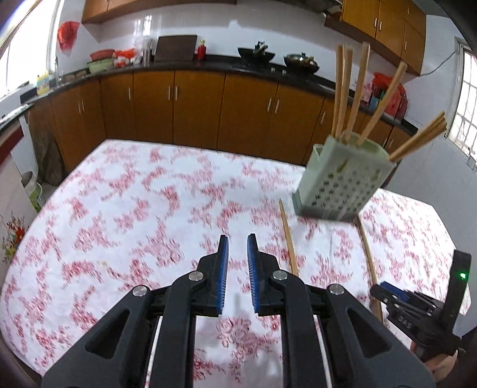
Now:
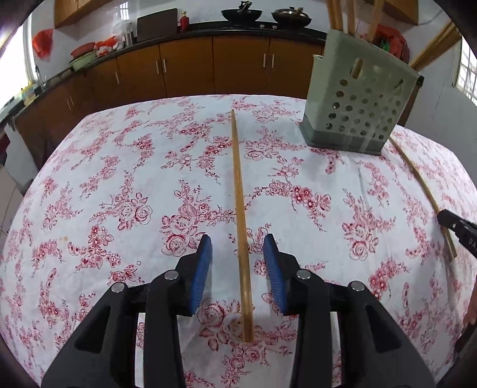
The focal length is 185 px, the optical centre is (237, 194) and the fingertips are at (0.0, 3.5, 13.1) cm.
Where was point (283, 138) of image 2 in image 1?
[278, 207]
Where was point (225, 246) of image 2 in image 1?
[234, 285]
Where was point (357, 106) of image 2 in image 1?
[338, 190]
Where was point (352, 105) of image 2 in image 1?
[334, 189]
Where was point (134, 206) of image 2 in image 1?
[168, 249]
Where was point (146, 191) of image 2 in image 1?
[178, 239]
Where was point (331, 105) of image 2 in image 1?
[318, 189]
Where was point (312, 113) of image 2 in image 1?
[303, 193]
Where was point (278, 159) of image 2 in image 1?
[273, 226]
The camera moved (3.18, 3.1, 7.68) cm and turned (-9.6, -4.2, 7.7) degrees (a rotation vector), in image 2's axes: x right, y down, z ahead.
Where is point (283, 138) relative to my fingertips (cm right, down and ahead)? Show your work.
In image 1: (278, 207)
Lens distortion: too large to triangulate
Estimated depth ≈ 21.4 cm
Right of the camera ≈ 5.6 cm
Down from the camera ≈ -6.8 cm
From the fingertips = (right, down, depth) - fingertips = (5.6, -6.8, 21.4) - (0.0, 3.5, 13.1) = (5.6, -10.3, 8.3) cm
Between the fingers? no
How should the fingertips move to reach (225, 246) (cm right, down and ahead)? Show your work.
In image 1: (234, 285)
Lens distortion: small
Without the rotation = (234, 285) rotated by (9.6, 4.2, -7.7) degrees = (257, 248)
Shift in x = 257 - 225 = 32 px
Pixels from centre = 257 - 237 = 20 px
Depth = (focal length · move right - pixels from centre · move ahead) / shift = (185 · 3.18 - 20 · 7.68) / 32 = (588.3 - 153.6) / 32 = 434.7 / 32 = 13.6 cm
Right of the camera ≈ -1.0 cm
Down from the camera ≈ 4.0 cm
From the fingertips = (right, down, depth) - fingertips = (-1.0, 4.0, 13.6) - (0.0, 3.5, 13.1) = (-1.0, 0.5, 0.5) cm
Between the fingers? yes
